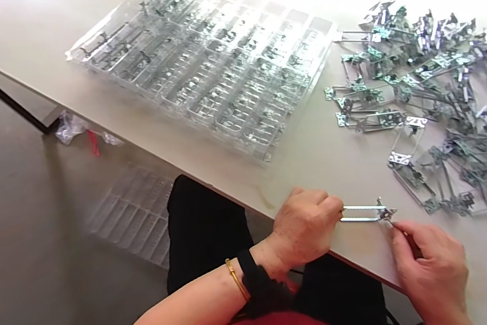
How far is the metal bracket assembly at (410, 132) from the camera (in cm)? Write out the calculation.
Edges: (416, 116), (398, 164)
Real size ≈ 9.8 cm
Size in the image = √((416 - 398)² + (164 - 116)²) = 51 px
Focal length ≈ 260 px
Depth = focal length · real size / size in the image = 260 · 9.8 / 51 = 50.0 cm
